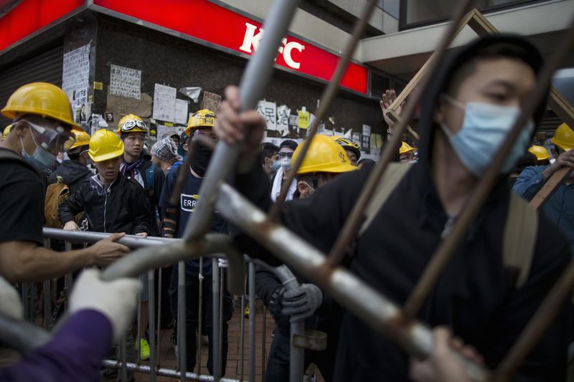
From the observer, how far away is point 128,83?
668 centimetres

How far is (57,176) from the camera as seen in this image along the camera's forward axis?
4945 mm

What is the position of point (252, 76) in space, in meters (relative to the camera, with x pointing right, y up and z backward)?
(-0.09, 0.28, -1.03)

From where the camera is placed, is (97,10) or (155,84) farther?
(155,84)

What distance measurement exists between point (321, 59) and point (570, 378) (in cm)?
907

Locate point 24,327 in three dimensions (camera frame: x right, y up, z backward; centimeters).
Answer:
(-68, -35, -107)

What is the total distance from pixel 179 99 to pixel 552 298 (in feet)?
24.0

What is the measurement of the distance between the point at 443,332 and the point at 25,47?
9.16 metres

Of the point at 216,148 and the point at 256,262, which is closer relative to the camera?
the point at 216,148

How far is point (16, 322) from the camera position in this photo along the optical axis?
1.08m

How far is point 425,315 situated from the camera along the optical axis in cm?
116

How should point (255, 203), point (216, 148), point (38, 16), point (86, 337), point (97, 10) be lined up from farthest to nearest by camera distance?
point (38, 16)
point (97, 10)
point (255, 203)
point (216, 148)
point (86, 337)

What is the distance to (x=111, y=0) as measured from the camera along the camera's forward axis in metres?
6.09

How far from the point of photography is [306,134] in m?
10.0

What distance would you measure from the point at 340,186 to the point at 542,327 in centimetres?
80

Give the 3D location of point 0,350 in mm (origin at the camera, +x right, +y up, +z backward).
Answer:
(-1305, -725, -1889)

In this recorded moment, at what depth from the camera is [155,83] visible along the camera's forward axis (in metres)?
7.04

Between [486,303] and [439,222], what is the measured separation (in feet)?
0.84

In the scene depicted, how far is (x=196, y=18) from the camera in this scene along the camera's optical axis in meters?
7.28

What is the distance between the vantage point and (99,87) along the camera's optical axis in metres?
6.33

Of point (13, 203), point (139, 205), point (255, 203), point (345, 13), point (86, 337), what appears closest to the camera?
point (86, 337)

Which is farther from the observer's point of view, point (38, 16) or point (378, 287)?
point (38, 16)

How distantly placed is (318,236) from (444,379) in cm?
72
